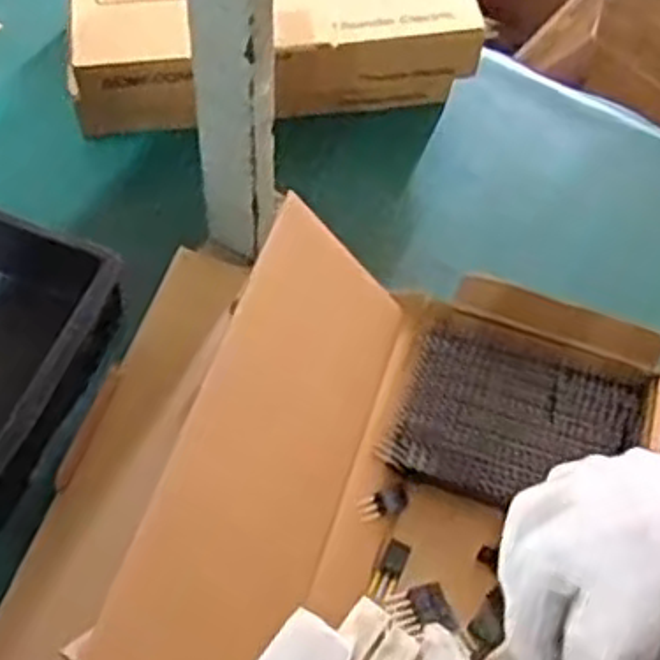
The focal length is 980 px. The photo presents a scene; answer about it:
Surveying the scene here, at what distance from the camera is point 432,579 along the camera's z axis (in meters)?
0.676

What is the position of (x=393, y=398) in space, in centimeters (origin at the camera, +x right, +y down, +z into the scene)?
(4.4, 4.6, 69.7)

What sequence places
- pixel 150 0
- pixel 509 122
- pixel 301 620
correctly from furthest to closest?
1. pixel 509 122
2. pixel 150 0
3. pixel 301 620

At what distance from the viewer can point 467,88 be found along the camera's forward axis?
845 millimetres

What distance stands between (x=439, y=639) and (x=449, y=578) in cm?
26.6

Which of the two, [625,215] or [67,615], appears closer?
[67,615]

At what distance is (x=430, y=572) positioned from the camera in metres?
0.678

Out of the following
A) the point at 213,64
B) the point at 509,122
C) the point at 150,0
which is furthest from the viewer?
the point at 509,122

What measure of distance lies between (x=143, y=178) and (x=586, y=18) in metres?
0.979

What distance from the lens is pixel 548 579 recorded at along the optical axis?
0.365 m

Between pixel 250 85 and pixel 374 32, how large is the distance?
20.3 cm

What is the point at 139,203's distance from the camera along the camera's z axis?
84.6 cm

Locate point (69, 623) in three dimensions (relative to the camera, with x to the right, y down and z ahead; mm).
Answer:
(-168, 187, 651)

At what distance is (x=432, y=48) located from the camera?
2.590 ft

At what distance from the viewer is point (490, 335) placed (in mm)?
718

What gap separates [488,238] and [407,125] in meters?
0.121

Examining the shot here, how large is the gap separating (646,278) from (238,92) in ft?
1.352

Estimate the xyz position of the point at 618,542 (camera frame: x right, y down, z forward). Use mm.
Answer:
(96, 70, 344)

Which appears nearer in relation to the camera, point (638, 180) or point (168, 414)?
point (168, 414)

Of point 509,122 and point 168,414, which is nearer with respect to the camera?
point 168,414

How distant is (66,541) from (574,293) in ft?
1.508

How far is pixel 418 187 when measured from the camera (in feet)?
2.777

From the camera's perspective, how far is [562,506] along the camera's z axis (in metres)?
0.376
